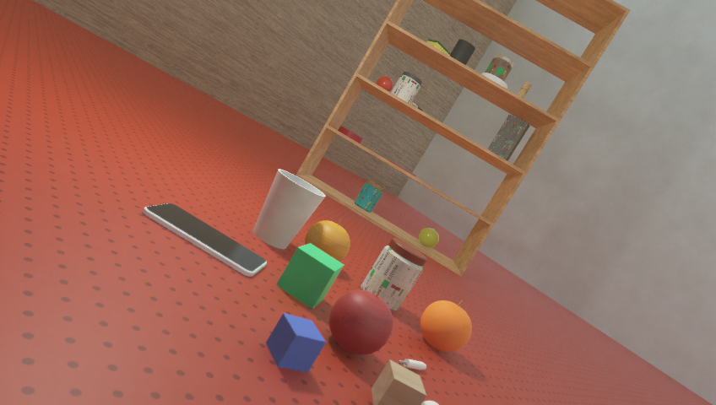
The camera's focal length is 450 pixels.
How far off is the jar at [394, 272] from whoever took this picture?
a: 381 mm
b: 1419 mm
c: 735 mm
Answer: c
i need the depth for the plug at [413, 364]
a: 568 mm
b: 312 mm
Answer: a
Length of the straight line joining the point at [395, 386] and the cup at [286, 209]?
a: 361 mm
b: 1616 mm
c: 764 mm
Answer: a
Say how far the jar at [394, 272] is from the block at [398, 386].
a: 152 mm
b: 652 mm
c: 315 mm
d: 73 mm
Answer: c
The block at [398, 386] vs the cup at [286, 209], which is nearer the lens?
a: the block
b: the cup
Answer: a
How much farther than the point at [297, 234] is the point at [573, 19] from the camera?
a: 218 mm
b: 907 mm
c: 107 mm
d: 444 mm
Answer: b
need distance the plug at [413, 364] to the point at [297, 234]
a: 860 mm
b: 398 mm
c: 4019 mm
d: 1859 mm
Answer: b
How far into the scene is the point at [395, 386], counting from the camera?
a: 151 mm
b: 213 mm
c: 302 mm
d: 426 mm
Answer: d
